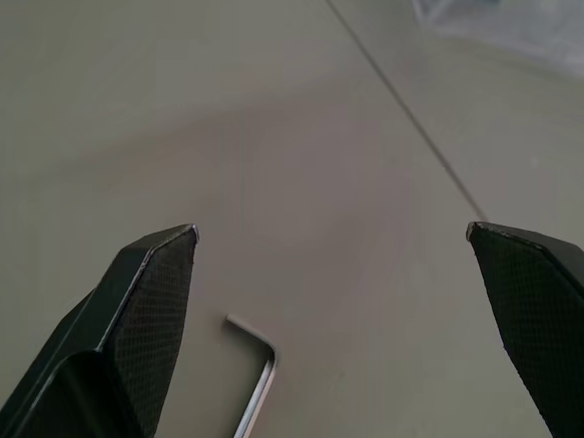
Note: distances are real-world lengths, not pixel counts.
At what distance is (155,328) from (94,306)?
0.013 meters

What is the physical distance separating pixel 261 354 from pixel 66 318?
0.339ft

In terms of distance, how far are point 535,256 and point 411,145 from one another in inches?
7.65

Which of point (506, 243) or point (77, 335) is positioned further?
point (506, 243)

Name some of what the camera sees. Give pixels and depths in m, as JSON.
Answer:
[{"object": "loose hex key", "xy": [259, 390], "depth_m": 0.149}]

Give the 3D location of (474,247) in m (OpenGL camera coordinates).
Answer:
(0.046, -0.007, -0.101)

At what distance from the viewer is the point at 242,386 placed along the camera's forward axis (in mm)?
147

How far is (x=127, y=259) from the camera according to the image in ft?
0.240

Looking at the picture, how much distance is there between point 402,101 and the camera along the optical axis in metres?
0.276

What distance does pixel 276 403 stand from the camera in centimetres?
14.9

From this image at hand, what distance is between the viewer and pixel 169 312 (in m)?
0.080

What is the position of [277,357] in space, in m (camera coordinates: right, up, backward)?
(-0.006, -0.055, -0.156)

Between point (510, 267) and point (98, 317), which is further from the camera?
point (510, 267)

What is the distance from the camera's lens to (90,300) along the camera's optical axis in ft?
0.209

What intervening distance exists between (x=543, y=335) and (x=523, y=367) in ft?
0.034

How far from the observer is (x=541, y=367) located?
0.075 m

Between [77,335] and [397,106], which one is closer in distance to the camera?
[77,335]

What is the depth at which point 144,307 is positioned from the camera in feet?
0.224
